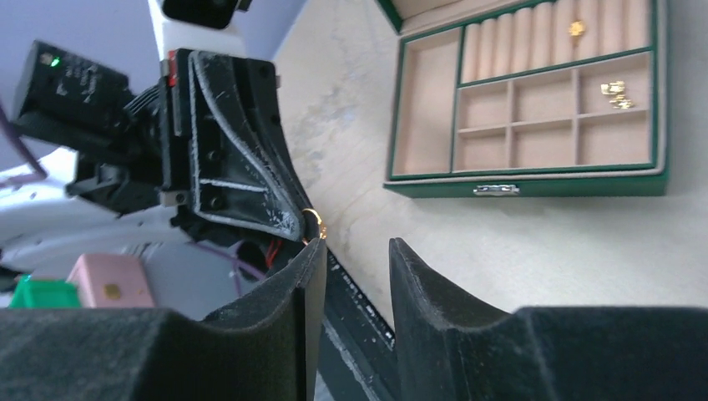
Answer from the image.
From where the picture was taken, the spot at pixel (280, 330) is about 2.5 inches away.
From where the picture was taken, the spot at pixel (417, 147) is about 14.7 inches away.
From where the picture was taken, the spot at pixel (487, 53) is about 13.0 inches away.
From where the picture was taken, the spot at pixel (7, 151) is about 21.2 inches away.
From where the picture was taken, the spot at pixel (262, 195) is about 8.2 inches away.
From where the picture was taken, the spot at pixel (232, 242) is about 18.5 inches away.
